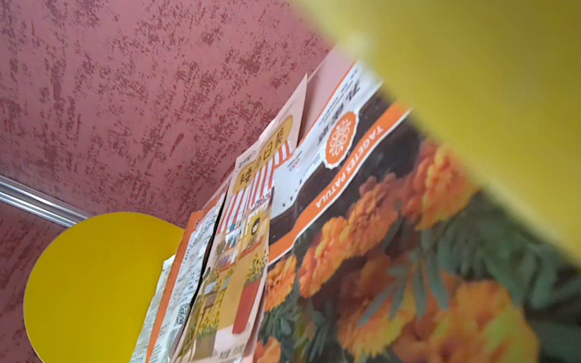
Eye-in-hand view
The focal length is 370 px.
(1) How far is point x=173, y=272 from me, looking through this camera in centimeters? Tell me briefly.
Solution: Close to 37.9 cm.
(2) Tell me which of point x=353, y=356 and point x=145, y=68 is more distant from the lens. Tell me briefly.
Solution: Point x=145, y=68 is further away.
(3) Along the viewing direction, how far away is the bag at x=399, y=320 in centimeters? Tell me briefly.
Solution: It's roughly 8.5 cm from the lens.
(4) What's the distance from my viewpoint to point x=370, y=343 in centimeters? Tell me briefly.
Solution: The camera is 8.9 cm from point x=370, y=343.
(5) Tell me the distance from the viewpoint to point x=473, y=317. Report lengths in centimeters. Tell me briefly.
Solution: Somewhere near 6.8 cm.
